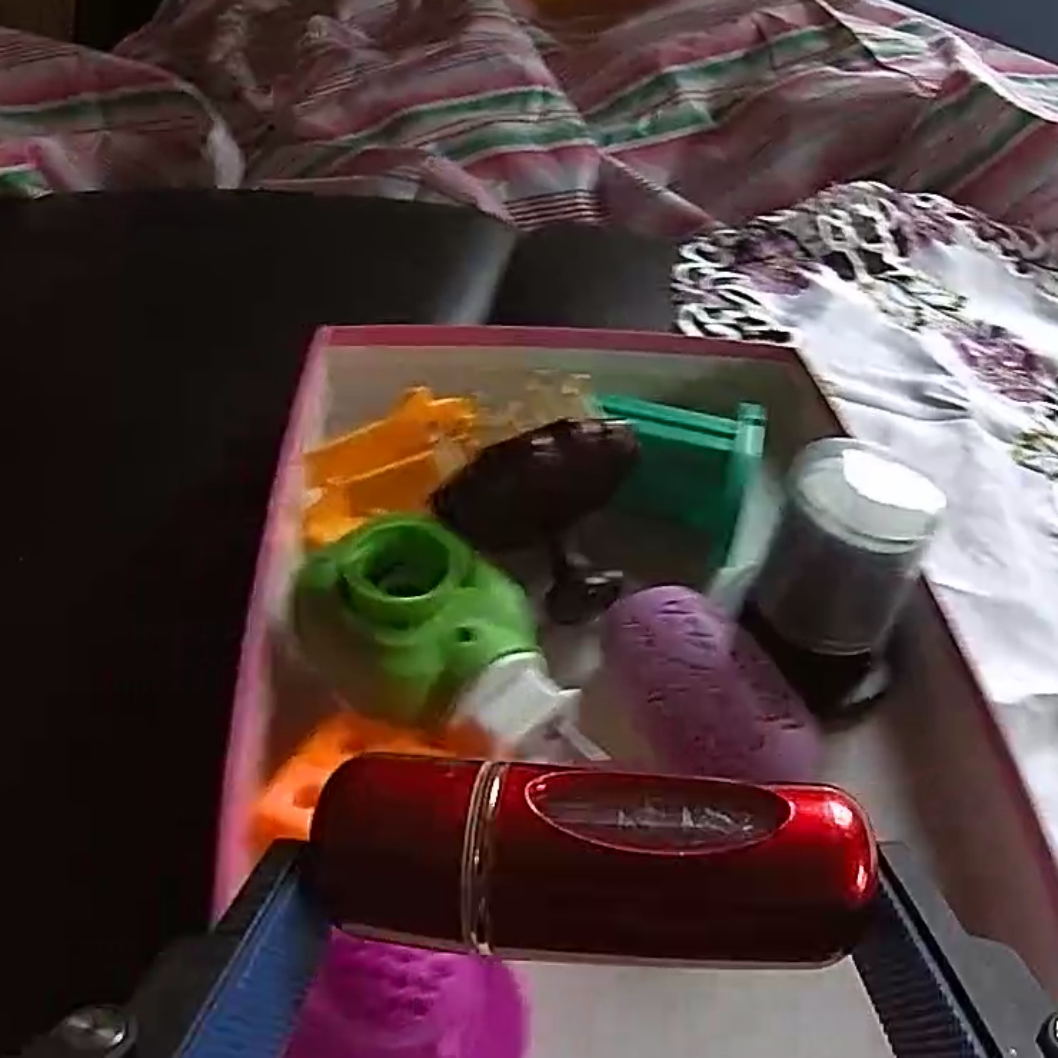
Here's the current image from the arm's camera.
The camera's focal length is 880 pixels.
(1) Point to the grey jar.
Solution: column 844, row 548
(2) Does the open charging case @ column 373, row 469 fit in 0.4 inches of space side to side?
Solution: No open charging case in view, so I can't say.
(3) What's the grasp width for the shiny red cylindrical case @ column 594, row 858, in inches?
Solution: My estimate is 0.9 inches.
